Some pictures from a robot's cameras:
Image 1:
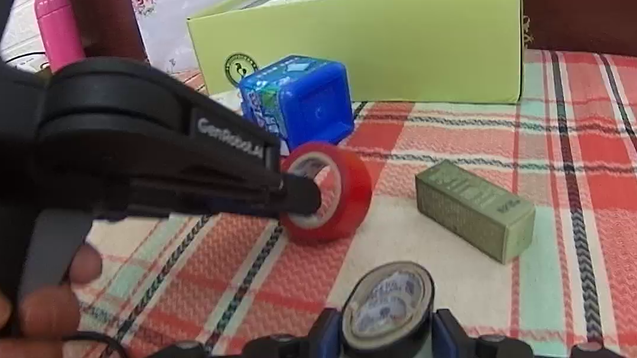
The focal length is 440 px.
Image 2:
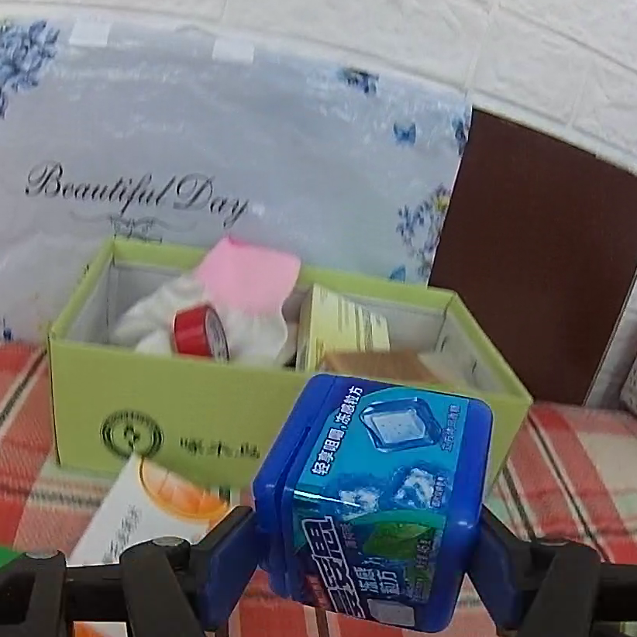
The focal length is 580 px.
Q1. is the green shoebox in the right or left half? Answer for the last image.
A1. Left.

